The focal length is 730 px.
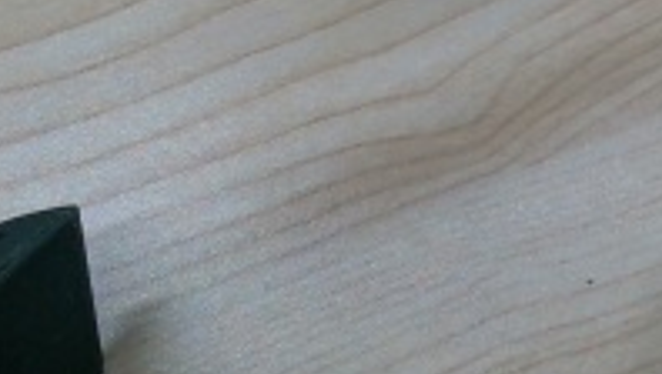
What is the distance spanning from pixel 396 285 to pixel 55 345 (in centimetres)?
7.0

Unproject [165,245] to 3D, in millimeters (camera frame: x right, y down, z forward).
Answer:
(-32, 12, 145)

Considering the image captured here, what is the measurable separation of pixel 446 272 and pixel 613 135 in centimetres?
4.9

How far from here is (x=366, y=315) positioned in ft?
0.450

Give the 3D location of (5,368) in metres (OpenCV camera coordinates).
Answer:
(-0.034, 0.019, 0.078)

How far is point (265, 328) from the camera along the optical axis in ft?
0.450

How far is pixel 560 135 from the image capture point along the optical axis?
0.153m

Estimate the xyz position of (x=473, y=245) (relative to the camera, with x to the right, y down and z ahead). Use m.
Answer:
(0.028, 0.012, 0.143)

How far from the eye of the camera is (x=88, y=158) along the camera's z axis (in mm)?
153

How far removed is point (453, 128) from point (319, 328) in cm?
5.1

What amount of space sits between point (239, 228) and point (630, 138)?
8.5 centimetres

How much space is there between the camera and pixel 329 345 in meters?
0.135

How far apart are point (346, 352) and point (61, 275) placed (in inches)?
2.39

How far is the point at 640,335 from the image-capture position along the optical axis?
13.3 cm

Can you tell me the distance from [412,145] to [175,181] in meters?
0.049

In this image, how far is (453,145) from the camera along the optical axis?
0.501 feet

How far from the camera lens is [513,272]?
0.140 meters

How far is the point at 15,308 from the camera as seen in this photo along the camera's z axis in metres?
0.079
